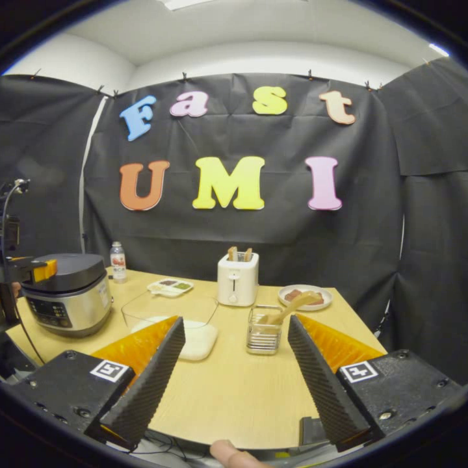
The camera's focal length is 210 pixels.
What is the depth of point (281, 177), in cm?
92.4
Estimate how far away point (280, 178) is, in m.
0.93
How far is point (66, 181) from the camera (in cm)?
81.4
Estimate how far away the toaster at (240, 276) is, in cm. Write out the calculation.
Actual span ≈ 12.9 cm
Edges: (217, 276), (257, 277)
Span in the image = √((257 − 217)² + (277 − 276)²) = 40 px
Distance from the camera = focal length × actual span / span in the image = 210 × 12.9 / 40 = 67.7 cm
